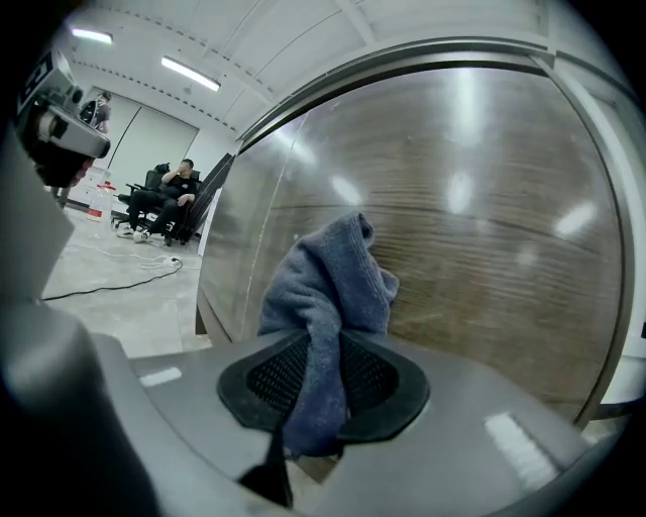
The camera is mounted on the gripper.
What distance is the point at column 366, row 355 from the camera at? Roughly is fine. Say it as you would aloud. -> seven centimetres
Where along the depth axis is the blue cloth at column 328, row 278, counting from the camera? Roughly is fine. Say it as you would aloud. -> eleven centimetres
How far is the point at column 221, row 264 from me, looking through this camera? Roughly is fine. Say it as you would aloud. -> twenty-nine centimetres
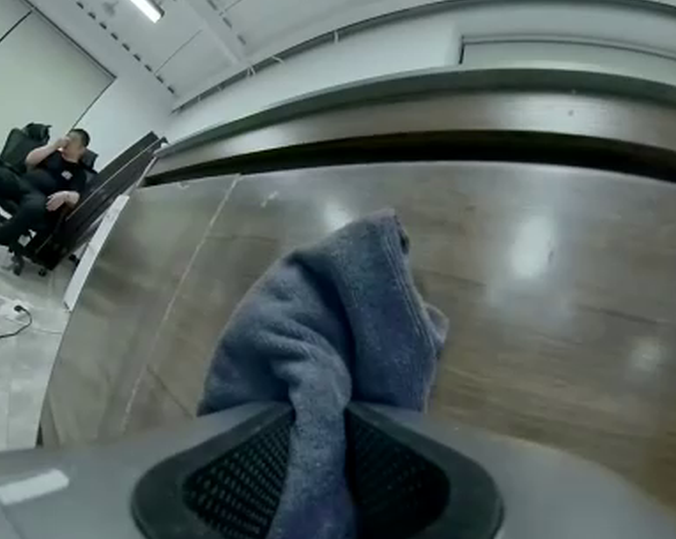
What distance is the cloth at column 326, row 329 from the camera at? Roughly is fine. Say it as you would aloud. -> eleven centimetres
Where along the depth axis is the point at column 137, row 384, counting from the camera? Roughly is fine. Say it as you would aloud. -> nineteen centimetres
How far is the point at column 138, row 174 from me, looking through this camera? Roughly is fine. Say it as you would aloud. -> two hundred nine centimetres
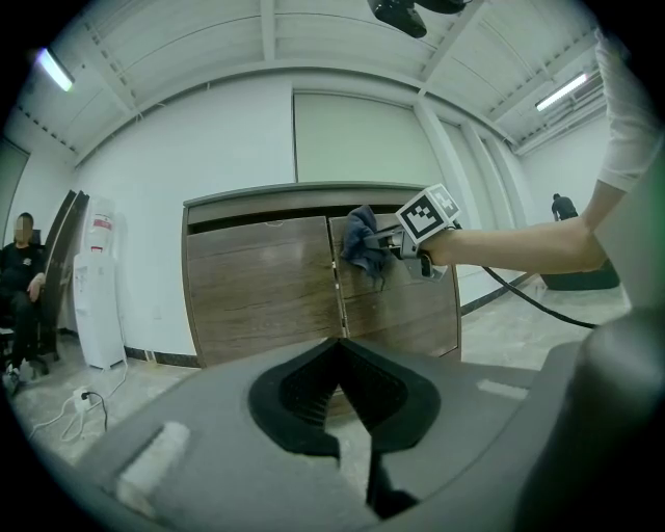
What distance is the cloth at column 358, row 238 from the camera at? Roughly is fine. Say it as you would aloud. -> thirty-four centimetres
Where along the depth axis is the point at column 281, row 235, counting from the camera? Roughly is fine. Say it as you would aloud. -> thirty-five centimetres
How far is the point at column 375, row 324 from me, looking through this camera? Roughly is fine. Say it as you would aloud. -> thirty-seven centimetres
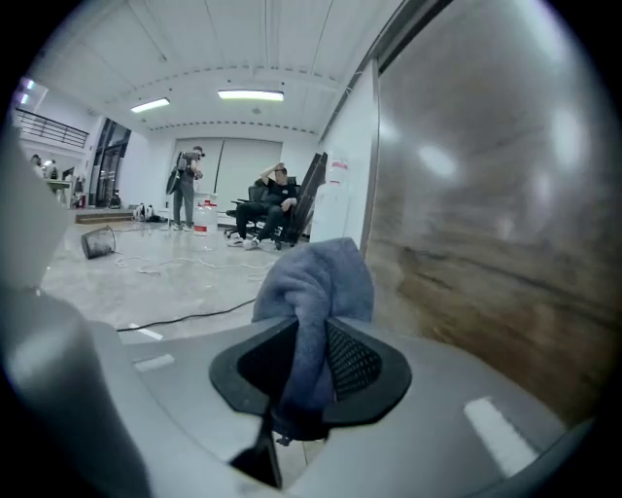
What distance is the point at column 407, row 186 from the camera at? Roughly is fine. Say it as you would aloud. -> twelve centimetres
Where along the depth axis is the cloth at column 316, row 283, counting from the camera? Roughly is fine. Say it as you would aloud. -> eleven centimetres
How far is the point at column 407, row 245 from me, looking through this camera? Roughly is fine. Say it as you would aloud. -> twelve centimetres
